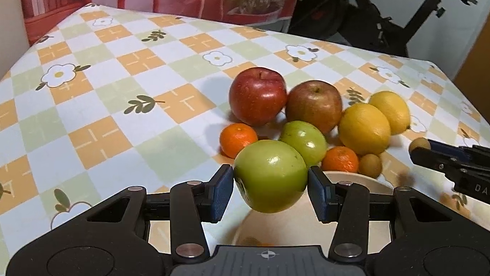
Operator: Up or down in the image: which way must the green apple at pixel <271, 173> move to reach the exercise bike at pixel <324, 13>?
Robot: Up
Operator: Does the green apple at pixel <271, 173> have a width below 2cm? (yes/no)
Robot: No
Operator: For the exercise bike at pixel <324, 13> to reach the bowl at pixel <296, 225>, which vertical direction in the image does it need to move?
Robot: Down
Operator: To get the exercise bike at pixel <324, 13> to the horizontal middle of the wrist-camera image, which way does it need to be moved sideways?
Robot: Left
Operator: is the green apple at pixel <271, 173> farther from the camera than the bowl at pixel <296, 225> or closer? one word please
Robot: Closer
